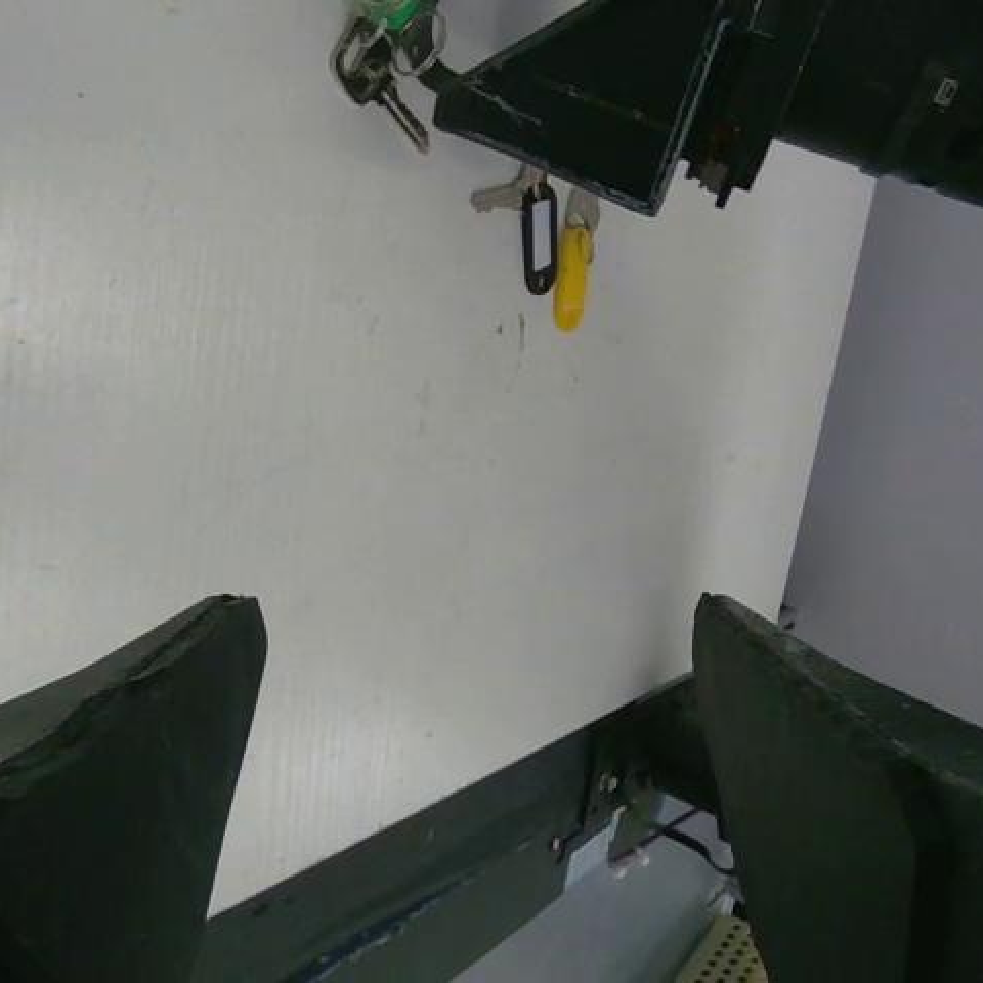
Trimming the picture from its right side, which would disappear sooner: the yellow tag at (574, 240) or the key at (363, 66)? the yellow tag
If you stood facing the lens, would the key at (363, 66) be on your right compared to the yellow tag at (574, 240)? yes
